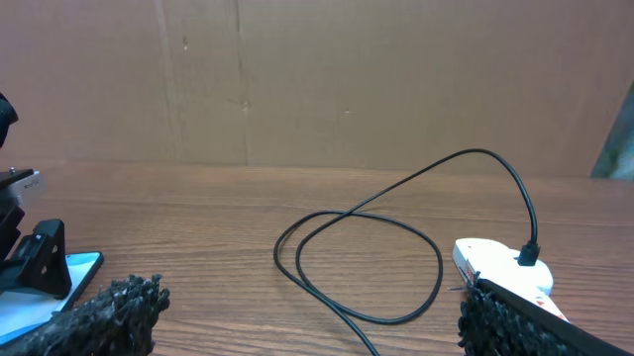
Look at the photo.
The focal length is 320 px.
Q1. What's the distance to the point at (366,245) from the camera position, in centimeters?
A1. Somewhere near 40.6cm.

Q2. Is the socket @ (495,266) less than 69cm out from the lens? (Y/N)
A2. Y

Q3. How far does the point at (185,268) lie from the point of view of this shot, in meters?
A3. I'd estimate 0.367m.

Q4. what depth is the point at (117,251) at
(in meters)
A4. It's about 0.395m away.

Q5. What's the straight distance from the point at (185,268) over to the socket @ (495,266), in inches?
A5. About 12.7in.

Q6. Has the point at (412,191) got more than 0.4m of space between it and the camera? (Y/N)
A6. Y

